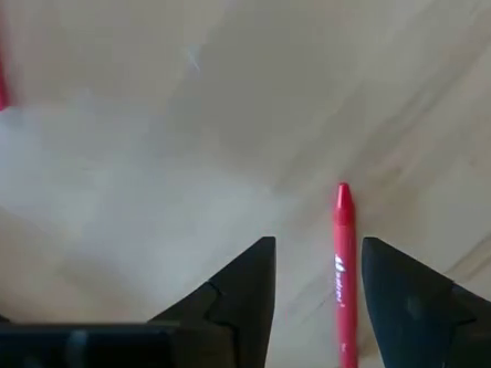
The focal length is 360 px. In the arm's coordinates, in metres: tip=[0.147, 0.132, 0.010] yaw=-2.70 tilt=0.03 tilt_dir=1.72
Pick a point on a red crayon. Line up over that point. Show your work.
Red crayon: at (344, 272)
Going straight down, the gripper lands at: (320, 218)
Gap right in the picture ≈ 0.011 m
Gap up in the picture ≈ -0.024 m
Picture right, in the arm's axes = (cos(yaw), sin(yaw)) = (cos(-2.70), sin(-2.70)) = (-0.904, -0.427)
Picture up, in the arm's axes = (-sin(yaw), cos(yaw)) = (0.427, -0.904)
Move = gap right · picture right + gap up · picture up = 0.011 · (-0.904, -0.427) + (-0.024) · (0.427, -0.904) = (-0.020, 0.017) m
Target = tip + move = (0.147, 0.132) + (-0.020, 0.017) = (0.127, 0.149) m
Length of the move = √((-0.020)² + 0.017²) = 0.026 m
Lined up before the move (within 0.02 m)? 0.026 ≥ 0.02, so no
